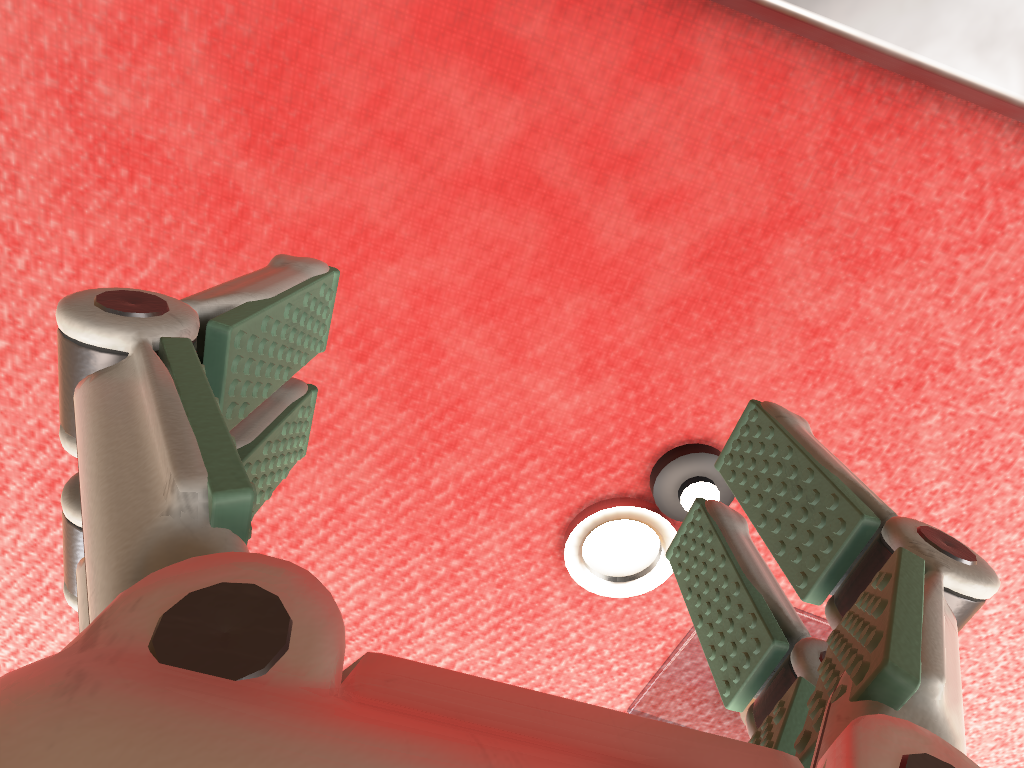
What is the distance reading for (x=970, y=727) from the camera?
0.578 metres

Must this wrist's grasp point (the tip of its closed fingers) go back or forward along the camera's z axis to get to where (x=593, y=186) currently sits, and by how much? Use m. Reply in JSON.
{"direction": "forward", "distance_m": 0.238}

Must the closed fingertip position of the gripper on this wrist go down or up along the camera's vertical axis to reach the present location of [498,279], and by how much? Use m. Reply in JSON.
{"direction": "up", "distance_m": 0.090}

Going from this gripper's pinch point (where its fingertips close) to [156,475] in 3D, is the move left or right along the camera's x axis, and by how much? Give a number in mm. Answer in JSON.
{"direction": "left", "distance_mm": 36}

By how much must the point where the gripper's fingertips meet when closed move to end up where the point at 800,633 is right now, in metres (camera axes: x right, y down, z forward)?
(0.054, 0.036, -0.025)

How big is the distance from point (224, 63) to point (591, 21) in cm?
23.5

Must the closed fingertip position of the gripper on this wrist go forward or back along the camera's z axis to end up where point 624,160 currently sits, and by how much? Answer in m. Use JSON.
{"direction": "forward", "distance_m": 0.231}

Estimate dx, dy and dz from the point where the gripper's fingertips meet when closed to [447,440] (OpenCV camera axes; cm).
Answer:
(-5.6, 3.5, 32.1)

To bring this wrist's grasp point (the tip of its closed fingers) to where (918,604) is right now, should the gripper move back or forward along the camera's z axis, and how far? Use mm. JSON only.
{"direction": "back", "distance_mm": 61}

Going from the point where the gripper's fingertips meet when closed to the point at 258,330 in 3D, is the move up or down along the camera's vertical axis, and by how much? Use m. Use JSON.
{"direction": "up", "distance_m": 0.022}

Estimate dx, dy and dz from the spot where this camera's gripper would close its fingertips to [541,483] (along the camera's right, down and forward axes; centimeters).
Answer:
(2.4, 7.4, 33.6)

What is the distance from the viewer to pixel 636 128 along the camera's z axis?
352mm

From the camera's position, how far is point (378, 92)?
0.347 metres

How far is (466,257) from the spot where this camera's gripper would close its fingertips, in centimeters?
28.2

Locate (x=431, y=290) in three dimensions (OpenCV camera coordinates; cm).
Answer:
(-6.0, -7.0, 39.9)

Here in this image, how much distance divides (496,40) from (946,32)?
25.8 centimetres

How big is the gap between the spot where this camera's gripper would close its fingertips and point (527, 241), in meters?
0.279

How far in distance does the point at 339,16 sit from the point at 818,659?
0.398 metres

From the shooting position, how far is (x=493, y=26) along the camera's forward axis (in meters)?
0.331

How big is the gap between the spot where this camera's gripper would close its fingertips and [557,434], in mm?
320
